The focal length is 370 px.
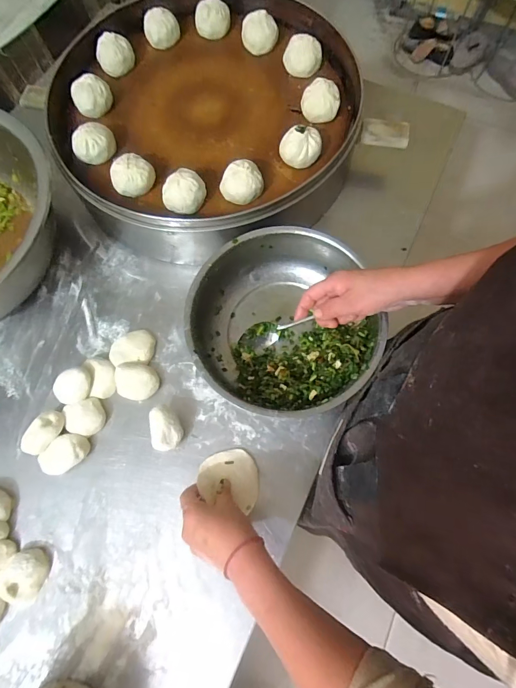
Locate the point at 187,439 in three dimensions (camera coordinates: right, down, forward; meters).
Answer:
(-0.097, 0.131, 0.511)

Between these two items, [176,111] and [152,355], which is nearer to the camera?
[152,355]

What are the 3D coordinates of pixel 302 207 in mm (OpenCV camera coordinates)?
(72, -220, 597)

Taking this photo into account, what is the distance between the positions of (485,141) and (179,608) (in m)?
1.934

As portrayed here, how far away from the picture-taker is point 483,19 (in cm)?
169.0

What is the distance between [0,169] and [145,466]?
0.548 m

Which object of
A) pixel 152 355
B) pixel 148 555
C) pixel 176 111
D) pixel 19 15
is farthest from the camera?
pixel 19 15

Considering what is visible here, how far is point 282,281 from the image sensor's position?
570mm

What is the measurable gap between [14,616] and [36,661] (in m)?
0.058

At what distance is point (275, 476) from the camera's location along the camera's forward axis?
49.9 centimetres

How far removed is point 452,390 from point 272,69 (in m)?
0.648

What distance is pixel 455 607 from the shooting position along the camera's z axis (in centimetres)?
17.2

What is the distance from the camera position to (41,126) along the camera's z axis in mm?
633

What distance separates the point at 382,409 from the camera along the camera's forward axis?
12.95 inches

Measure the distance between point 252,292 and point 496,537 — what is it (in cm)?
44.9

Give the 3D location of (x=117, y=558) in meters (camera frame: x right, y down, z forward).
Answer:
(-0.178, 0.271, 0.469)

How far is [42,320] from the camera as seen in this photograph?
0.571 meters

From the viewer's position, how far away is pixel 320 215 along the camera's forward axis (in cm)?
60.7

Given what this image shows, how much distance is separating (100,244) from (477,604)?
0.638 metres

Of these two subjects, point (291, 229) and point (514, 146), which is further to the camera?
point (514, 146)

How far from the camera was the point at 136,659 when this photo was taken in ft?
1.445

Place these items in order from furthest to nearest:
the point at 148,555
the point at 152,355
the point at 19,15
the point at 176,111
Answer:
the point at 19,15
the point at 176,111
the point at 152,355
the point at 148,555

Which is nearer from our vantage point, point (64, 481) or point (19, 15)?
point (64, 481)
